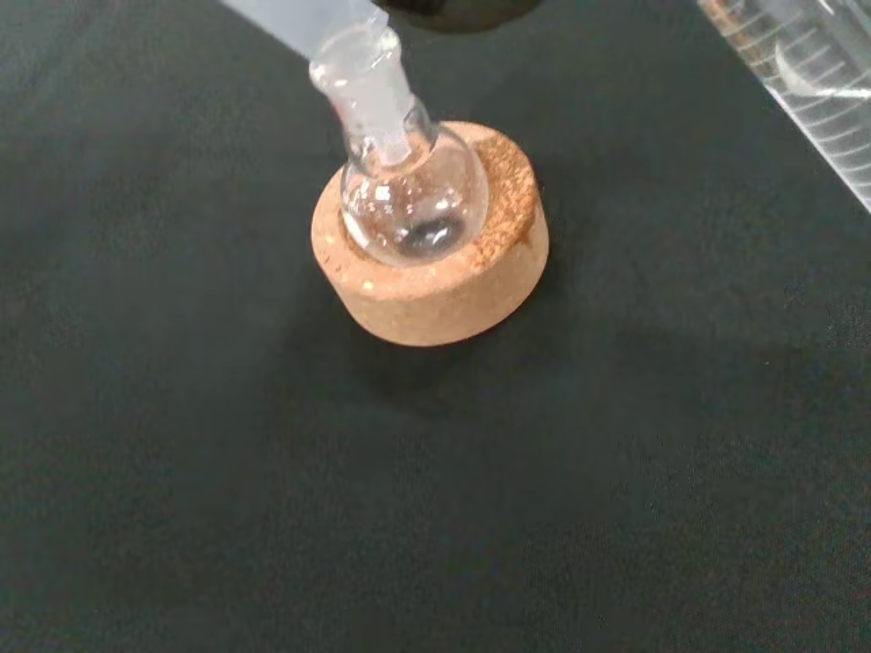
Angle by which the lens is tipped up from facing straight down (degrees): 38°
